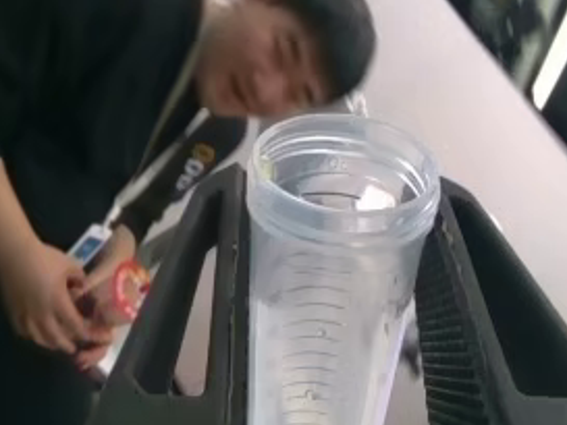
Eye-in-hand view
> Looking at this photo, would you say the point at (19, 326) is nearer to the camera than the point at (428, 100)? Answer yes or no.
yes
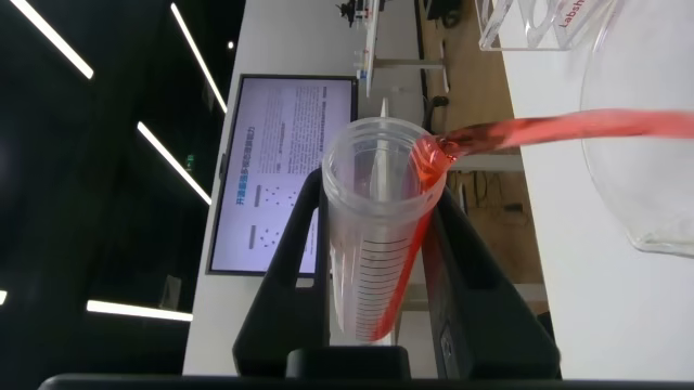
> Looking at this photo, would you say the point at (158, 293) is nearer to the camera than the point at (73, 62)? Answer yes or no.
no
